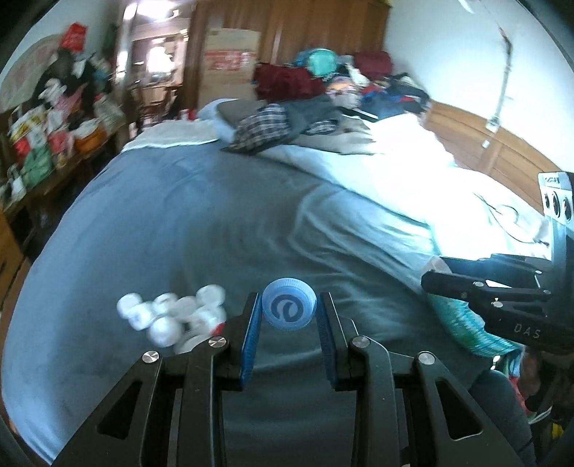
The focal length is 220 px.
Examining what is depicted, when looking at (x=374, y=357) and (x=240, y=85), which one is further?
(x=240, y=85)

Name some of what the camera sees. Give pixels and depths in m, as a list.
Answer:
- blue bottle cap [289,304]: 0.117 m
- grey bedspread [213,233]: 0.383 m

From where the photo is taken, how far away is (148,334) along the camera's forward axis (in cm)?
20.6

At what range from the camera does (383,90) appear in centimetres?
145.2

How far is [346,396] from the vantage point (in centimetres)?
18.8

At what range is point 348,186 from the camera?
67.2 centimetres

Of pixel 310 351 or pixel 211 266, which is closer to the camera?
pixel 310 351

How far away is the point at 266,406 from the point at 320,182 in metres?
0.612

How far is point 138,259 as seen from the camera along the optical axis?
0.966 feet

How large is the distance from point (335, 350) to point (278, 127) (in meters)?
0.798

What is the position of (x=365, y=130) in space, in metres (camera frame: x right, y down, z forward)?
(0.371, -0.495, 0.945)

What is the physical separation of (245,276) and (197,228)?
141mm

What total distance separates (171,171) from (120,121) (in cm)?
146.8

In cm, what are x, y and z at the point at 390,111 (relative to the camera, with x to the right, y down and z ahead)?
(76.5, -91.1, 135.3)

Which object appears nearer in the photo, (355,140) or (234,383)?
(234,383)

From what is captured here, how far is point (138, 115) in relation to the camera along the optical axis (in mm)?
2353

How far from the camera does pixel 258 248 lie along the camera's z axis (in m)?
0.376

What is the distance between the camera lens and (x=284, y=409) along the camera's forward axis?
17.0cm
